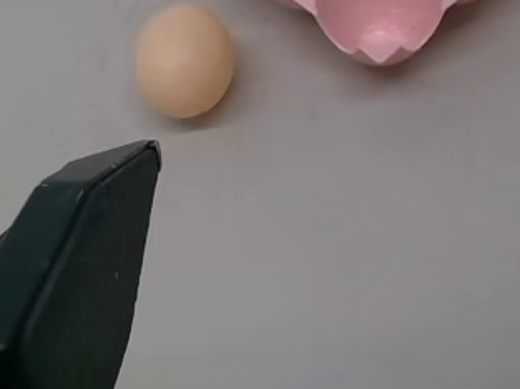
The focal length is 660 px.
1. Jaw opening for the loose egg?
3.7 centimetres.
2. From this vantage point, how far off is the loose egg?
23.4 centimetres.
